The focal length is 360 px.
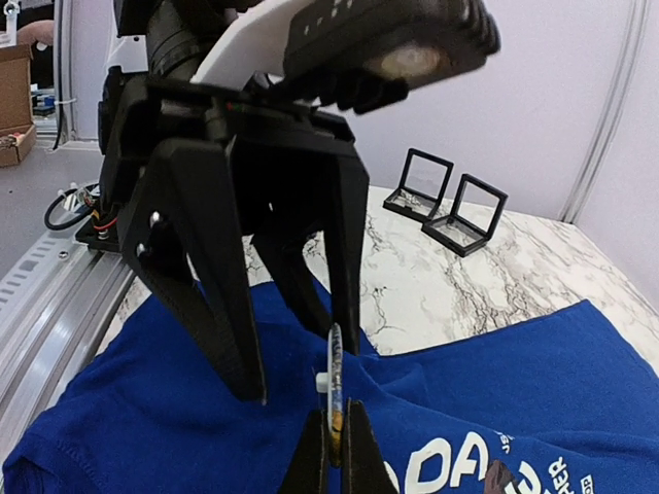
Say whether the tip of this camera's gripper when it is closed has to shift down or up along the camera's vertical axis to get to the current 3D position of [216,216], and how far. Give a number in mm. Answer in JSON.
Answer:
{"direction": "up", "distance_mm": 59}

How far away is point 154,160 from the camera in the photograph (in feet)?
0.30

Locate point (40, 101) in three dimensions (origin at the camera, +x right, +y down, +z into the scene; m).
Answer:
(-0.763, -0.391, 0.699)

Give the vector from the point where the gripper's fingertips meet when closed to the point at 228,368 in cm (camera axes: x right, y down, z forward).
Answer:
(-3.0, -1.4, 0.8)

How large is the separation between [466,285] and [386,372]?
0.563 feet

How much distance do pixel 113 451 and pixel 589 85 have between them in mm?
845

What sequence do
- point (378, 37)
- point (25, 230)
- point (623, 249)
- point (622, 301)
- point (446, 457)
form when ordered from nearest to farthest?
point (378, 37) → point (446, 457) → point (25, 230) → point (622, 301) → point (623, 249)

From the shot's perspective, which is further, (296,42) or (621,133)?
(621,133)

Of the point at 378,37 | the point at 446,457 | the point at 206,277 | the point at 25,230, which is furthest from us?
the point at 25,230

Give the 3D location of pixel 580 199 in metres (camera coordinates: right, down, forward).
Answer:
(0.553, -0.098, 0.614)

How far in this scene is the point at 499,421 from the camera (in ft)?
0.69

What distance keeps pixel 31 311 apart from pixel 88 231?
0.365ft

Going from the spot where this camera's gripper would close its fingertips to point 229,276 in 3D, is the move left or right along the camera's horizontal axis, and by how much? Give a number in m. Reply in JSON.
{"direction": "left", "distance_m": 0.026}

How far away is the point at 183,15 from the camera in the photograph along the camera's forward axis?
0.14 metres

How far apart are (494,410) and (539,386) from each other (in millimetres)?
59

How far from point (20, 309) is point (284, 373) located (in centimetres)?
22.4

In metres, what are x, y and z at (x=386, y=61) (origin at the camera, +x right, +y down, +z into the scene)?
(0.016, -0.046, 0.079)

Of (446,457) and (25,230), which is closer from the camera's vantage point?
(446,457)

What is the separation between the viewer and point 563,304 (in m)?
0.35

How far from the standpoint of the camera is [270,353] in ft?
0.72

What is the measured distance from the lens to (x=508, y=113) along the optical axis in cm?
54.2

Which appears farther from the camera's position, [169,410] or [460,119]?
[460,119]

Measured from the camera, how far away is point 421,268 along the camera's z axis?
369 mm

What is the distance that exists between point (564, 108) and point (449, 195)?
30.1cm

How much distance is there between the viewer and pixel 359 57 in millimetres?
77

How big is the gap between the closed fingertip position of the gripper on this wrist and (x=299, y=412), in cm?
10.9

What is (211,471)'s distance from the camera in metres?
0.15
